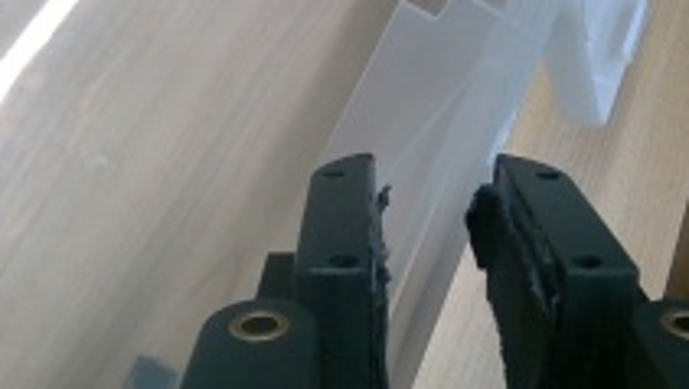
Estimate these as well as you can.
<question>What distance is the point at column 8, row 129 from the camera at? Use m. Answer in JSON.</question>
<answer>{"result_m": 0.191}</answer>
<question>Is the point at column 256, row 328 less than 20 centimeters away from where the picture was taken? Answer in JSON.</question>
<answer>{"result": true}</answer>
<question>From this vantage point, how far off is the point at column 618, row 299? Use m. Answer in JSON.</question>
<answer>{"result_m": 0.074}</answer>
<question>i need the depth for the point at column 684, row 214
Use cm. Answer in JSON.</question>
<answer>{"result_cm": 23.5}</answer>
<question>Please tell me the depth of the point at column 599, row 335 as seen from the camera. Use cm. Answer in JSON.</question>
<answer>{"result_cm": 7.5}</answer>
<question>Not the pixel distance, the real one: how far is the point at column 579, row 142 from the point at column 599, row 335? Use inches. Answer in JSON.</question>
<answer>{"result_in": 6.7}</answer>
